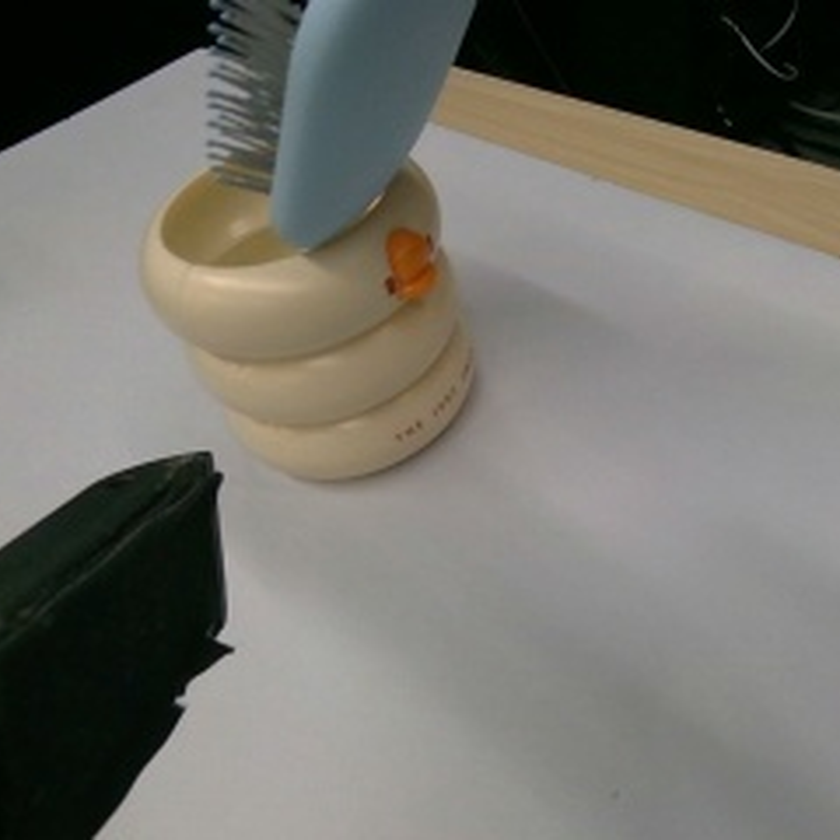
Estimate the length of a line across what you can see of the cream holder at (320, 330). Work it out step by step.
Actual size ~ 9.1 cm
Edge pixels: (186, 347), (452, 284)
Size in the image = sqrt((452 - 186)**2 + (347 - 284)**2) = 273 px
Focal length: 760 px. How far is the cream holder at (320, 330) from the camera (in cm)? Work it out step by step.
Distance = focal length * actual size / size in the image = 760 * 9.1 / 273 = 25.3 cm
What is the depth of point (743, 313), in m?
0.33
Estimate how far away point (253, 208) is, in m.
0.28
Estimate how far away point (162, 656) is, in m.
0.07
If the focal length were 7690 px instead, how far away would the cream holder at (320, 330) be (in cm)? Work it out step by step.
Distance = focal length * actual size / size in the image = 7690 * 9.1 / 273 = 256.3 cm
